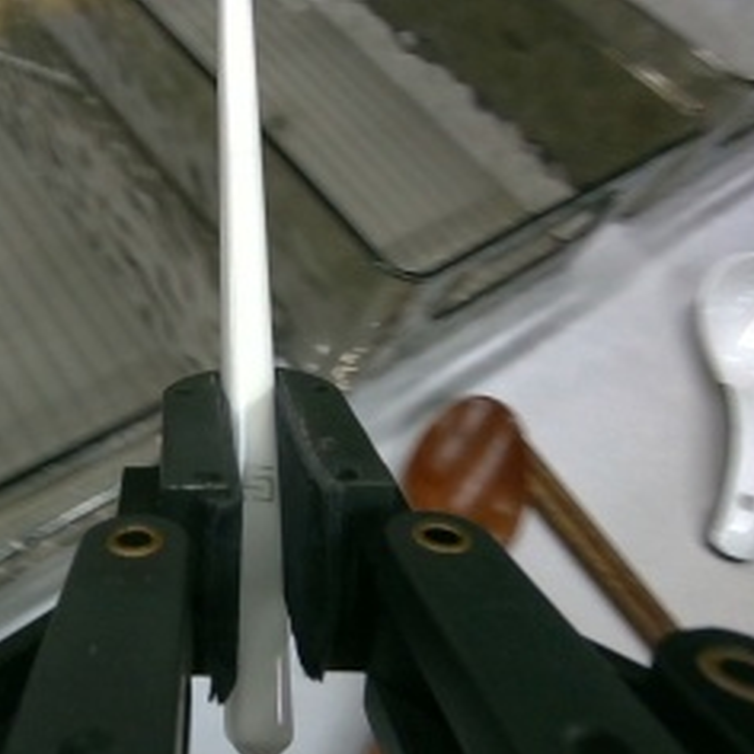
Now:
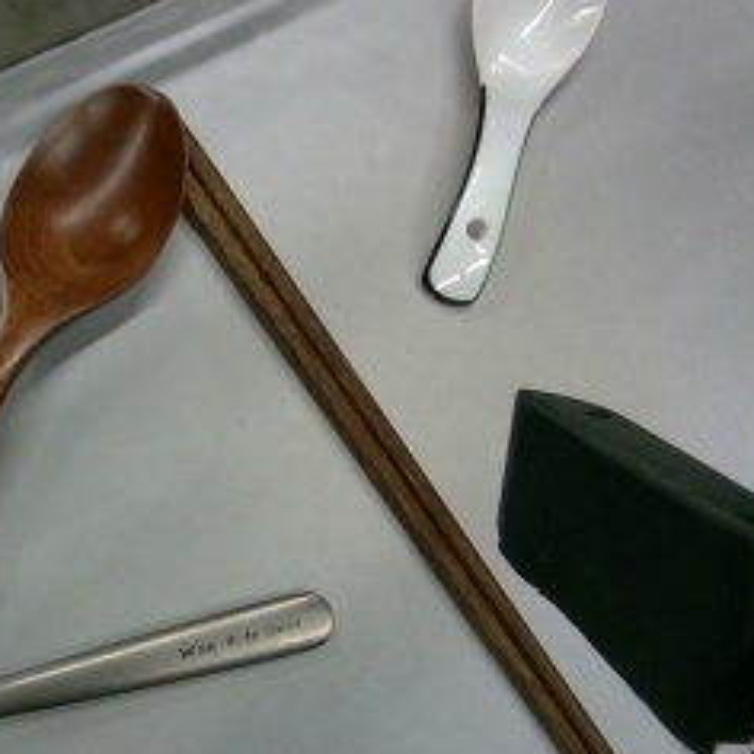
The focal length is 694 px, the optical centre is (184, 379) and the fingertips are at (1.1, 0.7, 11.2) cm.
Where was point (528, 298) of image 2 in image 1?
out of view
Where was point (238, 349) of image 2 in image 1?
[578, 600]
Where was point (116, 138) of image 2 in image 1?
[485, 442]
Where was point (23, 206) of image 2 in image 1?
[418, 491]
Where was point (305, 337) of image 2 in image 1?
[629, 590]
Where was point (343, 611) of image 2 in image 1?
out of view
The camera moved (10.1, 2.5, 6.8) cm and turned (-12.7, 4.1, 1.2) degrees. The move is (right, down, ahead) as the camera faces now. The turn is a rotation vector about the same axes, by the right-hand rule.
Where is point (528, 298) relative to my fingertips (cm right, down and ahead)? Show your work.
Same point in image 1: out of view, so can't triangulate
Depth ≈ 20.2 cm
Right of the camera = (x - centre x) * depth / focal length = (528 - 184) * 20.2 / 694 = 10.0 cm
Down from the camera = (y - centre y) * depth / focal length = (298 - 379) * 20.2 / 694 = -2.4 cm
From the fingertips = (right, down, depth) - fingertips = (10.0, -2.4, 20.2) - (1.1, 0.7, 11.2) = (8.9, -3.1, 9.0) cm
Between the fingers? no
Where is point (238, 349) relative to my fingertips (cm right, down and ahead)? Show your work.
Same point in image 1: (578, 600)
Lens distortion: small
Corrected for the turn = (578, 600) rotated by (12.7, -4.1, -1.2) degrees = (503, 427)
Disparity in x = 503 - 238 = 265 px
Pixels from centre = 503 - 184 = 319 px
Depth = (focal length * move right - pixels from centre * move ahead) / disparity = (694 * 10.1 - 319 * 6.8) / 265 = (7009.4 - 2169.2) / 265 = 4840.2 / 265 = 18.3 cm
Right of the camera = (x - centre x) * depth / focal length = (238 - 184) * 18.3 / 694 = 1.4 cm
Down from the camera = (y - centre y) * depth / focal length = (349 - 379) * 18.3 / 694 = -0.8 cm
From the fingertips = (right, down, depth) - fingertips = (1.4, -0.8, 18.3) - (1.1, 0.7, 11.2) = (0.3, -1.5, 7.1) cm
Between the fingers? no
